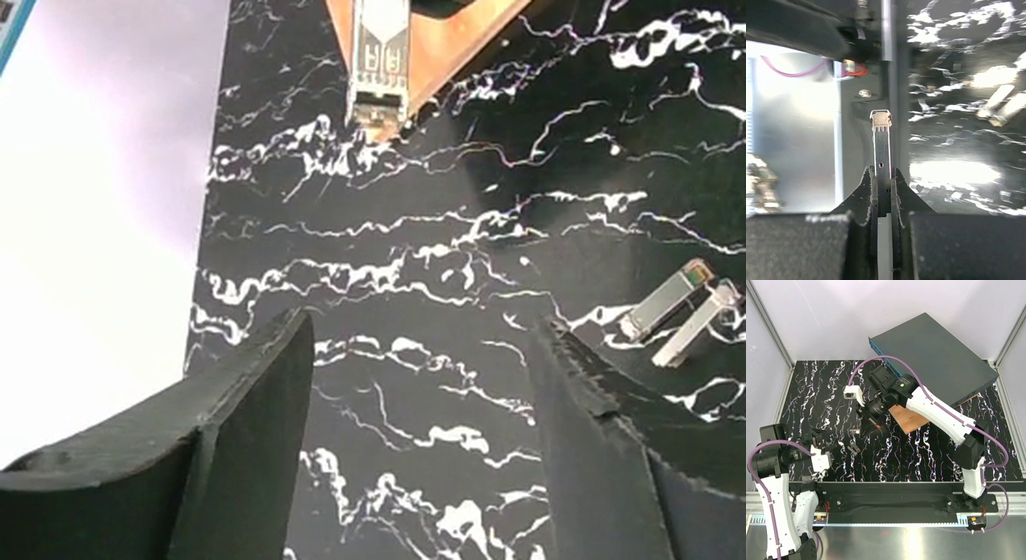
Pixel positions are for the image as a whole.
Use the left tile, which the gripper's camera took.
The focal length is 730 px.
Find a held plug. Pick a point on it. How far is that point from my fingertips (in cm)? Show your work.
Where the fingertips would meet: at (422, 340), depth ≈ 14.9 cm
Held plug: at (377, 62), depth ≈ 17.1 cm
Ahead = object depth − fingertip depth = 17.1 − 14.9 = 2.2 cm
Right of the fingertips ≈ -1.1 cm
Down from the fingertips ≈ -6.2 cm
Total distance = √(ahead² + right² + down²) = √(2.2² + (-1.1)² + (-6.2)²) = 6.7 cm
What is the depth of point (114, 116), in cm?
72.5
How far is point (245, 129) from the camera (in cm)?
74.7
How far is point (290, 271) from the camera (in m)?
0.653
